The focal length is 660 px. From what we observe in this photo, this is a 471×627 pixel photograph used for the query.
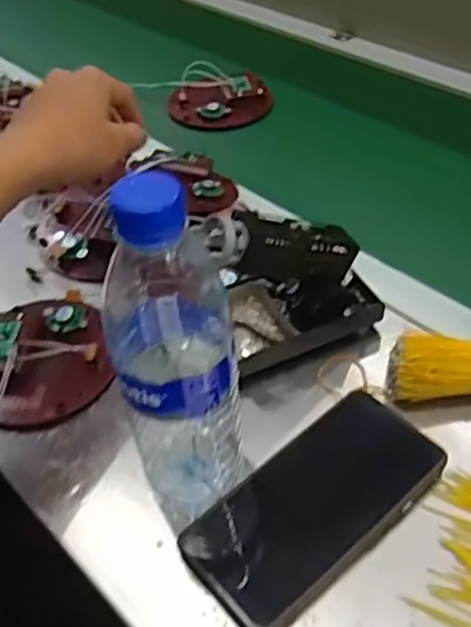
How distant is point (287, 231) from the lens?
1.491 ft

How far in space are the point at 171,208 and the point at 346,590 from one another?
244 millimetres

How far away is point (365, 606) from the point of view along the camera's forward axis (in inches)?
14.70

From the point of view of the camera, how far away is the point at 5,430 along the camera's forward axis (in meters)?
0.469

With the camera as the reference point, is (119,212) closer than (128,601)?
Yes

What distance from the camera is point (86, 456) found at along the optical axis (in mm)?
459

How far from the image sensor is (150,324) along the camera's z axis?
14.80 inches

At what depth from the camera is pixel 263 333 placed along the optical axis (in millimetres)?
512

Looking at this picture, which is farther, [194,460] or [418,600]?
[194,460]

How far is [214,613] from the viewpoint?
37.7 cm

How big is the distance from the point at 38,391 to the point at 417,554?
0.924ft

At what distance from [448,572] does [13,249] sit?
17.88 inches

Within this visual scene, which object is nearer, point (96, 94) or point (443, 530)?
point (443, 530)

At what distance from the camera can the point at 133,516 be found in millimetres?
416

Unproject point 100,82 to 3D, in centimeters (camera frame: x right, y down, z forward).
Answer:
(-9.9, -17.0, 48.3)

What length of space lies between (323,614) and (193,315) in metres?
0.183

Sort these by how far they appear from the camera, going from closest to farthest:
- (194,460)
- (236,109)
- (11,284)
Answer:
(194,460) → (11,284) → (236,109)

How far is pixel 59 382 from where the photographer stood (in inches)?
19.35

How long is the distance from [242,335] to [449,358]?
0.152m

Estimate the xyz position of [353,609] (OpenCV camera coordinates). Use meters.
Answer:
(0.066, 0.165, 0.374)

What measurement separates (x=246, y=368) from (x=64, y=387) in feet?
0.449

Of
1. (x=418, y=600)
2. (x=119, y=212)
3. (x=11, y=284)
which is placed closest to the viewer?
(x=119, y=212)

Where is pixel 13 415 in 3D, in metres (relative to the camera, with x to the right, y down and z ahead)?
(-0.159, 0.073, 0.473)
